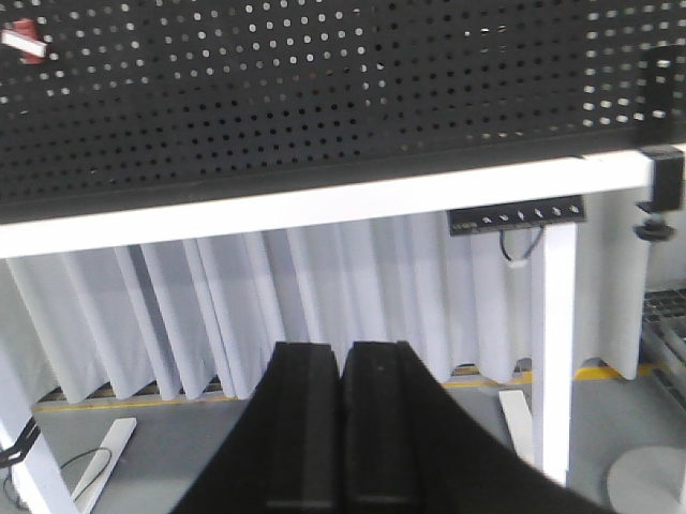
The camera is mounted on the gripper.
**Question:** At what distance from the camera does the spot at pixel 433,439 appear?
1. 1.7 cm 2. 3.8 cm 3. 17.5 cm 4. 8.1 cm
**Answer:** 4.

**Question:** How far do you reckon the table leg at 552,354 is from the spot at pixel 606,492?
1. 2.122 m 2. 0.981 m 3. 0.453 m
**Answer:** 3.

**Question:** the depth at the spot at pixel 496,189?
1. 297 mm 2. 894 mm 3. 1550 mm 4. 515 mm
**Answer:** 4.

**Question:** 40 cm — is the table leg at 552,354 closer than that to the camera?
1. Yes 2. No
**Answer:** 2.

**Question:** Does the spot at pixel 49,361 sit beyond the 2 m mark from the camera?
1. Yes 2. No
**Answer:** 2.

